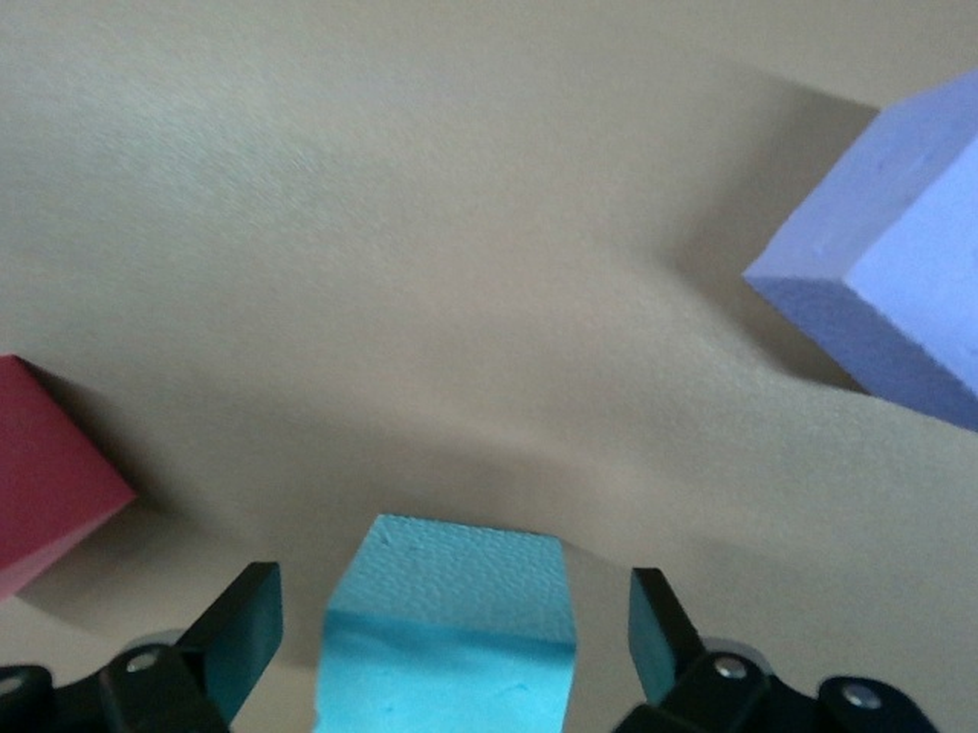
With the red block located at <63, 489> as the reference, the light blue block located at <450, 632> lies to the right in the picture.
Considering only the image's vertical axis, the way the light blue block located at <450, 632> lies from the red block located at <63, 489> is down.
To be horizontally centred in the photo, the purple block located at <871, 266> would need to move left.
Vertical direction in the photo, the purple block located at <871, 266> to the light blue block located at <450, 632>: down.
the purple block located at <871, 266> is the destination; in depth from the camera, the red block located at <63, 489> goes closer
